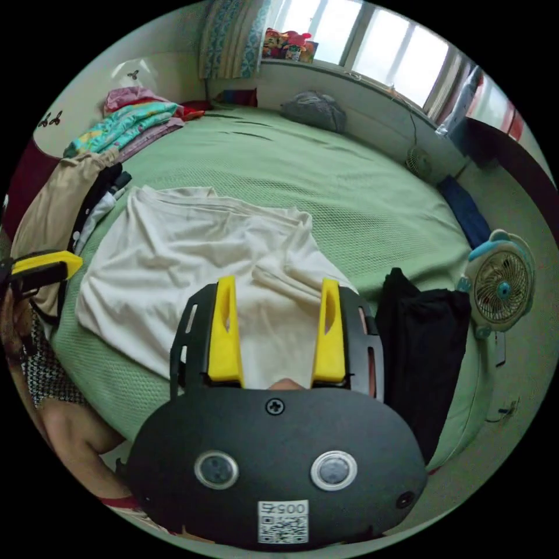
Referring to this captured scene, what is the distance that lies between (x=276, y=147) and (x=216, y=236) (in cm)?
43.7

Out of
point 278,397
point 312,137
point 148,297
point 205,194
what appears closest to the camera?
point 278,397

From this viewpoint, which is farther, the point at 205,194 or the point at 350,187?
the point at 350,187

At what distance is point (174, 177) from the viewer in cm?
28.8

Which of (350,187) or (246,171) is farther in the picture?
(350,187)

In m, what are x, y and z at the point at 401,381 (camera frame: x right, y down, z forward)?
(0.174, 0.143, 0.172)

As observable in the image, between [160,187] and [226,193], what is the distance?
0.550 ft

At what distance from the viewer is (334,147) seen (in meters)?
0.569

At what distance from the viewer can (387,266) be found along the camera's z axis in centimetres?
27.6

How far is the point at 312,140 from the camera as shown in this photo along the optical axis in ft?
1.838

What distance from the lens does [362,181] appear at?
437 mm

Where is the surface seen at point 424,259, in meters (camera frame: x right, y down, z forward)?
(0.330, -0.053, 0.289)

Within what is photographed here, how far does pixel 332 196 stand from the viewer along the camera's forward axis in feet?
1.119

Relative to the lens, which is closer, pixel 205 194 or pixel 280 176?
pixel 205 194

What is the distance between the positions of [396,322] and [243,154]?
540mm

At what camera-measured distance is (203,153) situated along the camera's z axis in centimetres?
35.9

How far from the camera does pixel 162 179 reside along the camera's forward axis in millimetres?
283

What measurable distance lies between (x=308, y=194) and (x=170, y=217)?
0.933 ft

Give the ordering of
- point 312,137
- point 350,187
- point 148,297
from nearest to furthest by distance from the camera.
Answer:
point 148,297, point 350,187, point 312,137

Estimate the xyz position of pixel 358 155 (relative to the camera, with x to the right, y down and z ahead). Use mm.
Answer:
(368, -606, 586)

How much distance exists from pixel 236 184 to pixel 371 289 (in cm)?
32.8

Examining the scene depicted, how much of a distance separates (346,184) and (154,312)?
52.7 cm

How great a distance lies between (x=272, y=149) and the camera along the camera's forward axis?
1.376ft
